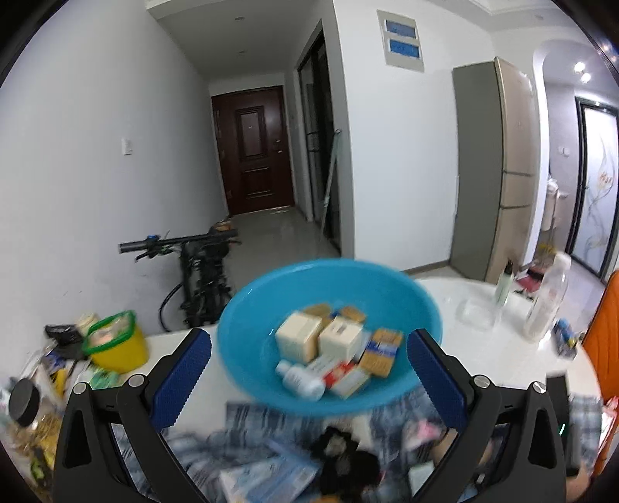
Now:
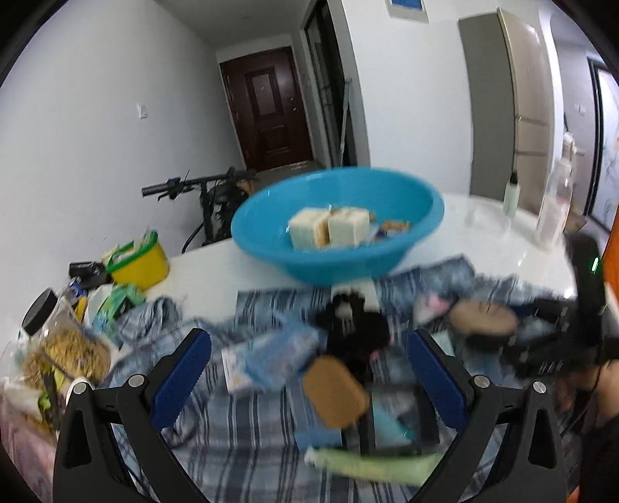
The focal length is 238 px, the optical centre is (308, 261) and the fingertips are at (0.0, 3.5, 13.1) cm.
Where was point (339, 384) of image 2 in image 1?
out of view
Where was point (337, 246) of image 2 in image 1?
[328, 361]
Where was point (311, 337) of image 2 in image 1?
[308, 478]
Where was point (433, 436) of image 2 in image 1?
out of view
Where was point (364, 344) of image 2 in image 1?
[357, 481]
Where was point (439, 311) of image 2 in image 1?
[428, 438]
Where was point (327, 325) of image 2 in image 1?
[321, 455]
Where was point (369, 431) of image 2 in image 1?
out of view
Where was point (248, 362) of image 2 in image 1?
[250, 493]
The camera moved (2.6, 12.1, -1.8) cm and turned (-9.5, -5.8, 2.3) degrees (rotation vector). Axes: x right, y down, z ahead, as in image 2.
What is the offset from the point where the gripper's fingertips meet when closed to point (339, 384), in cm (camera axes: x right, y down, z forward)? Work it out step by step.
In image 1: out of view, so can't triangulate
Estimated depth ≈ 17.0 cm
Right of the camera ≈ 2.5 cm
Down from the camera ≈ 9.7 cm
From the fingertips = (right, down, depth) - fingertips = (2.5, 9.7, 17.0) - (0.0, 3.5, 13.1) = (2.5, 6.2, 3.9) cm
Between the fingers? no
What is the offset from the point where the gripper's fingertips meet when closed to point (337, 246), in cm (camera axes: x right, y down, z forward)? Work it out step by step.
In image 1: (328, 361)
Lens distortion: too large to triangulate
Estimated depth ≈ 38.7 cm
Right of the camera = (x - centre x) · depth / focal length = (337 - 308) · 38.7 / 238 = 4.7 cm
Down from the camera = (y - centre y) · depth / focal length = (246 - 261) · 38.7 / 238 = -2.4 cm
From the fingertips = (right, down, depth) - fingertips = (4.7, -2.4, 38.7) - (0.0, 3.5, 13.1) = (4.7, -5.9, 25.6) cm
Between the fingers? no
